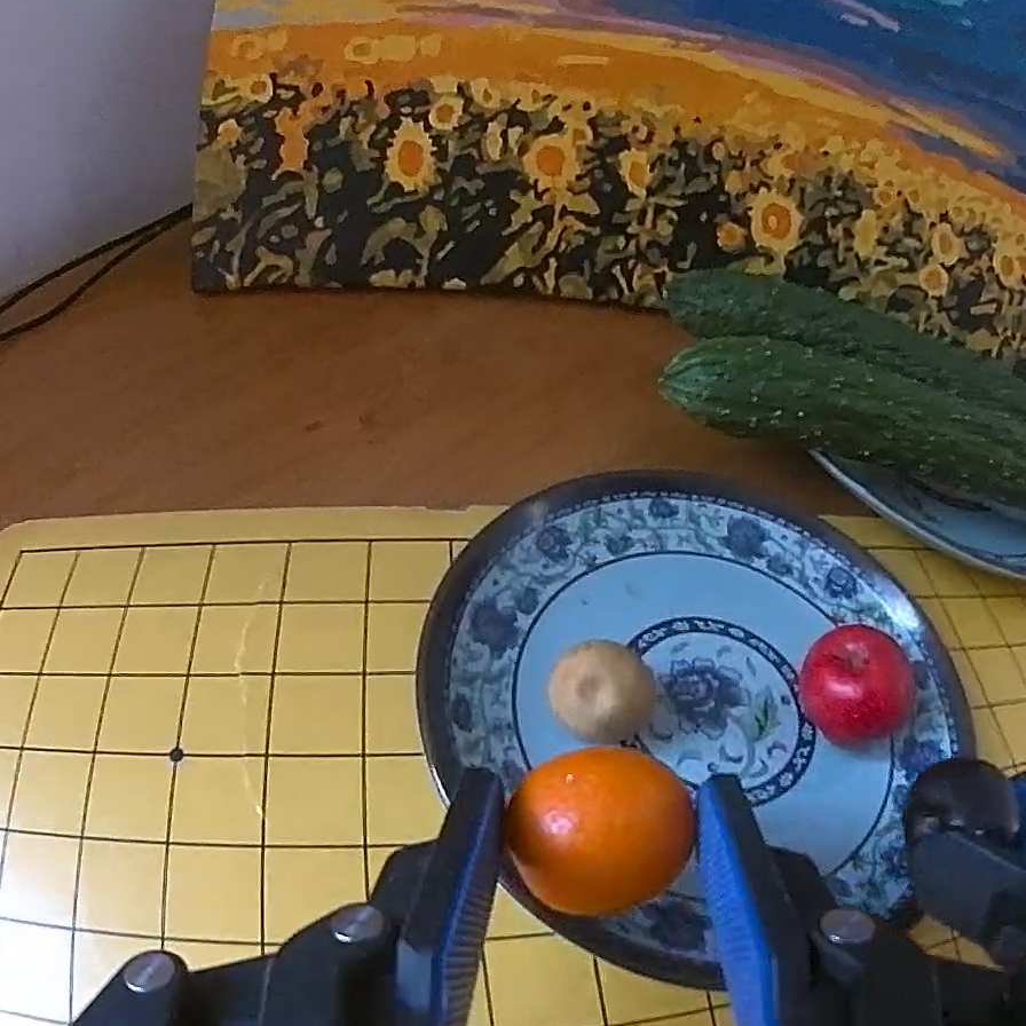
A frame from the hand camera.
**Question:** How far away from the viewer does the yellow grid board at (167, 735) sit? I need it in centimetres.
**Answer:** About 14.5cm.

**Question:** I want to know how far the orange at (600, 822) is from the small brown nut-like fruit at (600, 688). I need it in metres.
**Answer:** About 0.044m.

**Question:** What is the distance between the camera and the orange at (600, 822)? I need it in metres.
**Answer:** About 0.109m.

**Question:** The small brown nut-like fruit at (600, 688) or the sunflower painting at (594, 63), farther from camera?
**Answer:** The sunflower painting.

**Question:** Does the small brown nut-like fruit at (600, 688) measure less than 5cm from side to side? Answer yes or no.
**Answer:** Yes.

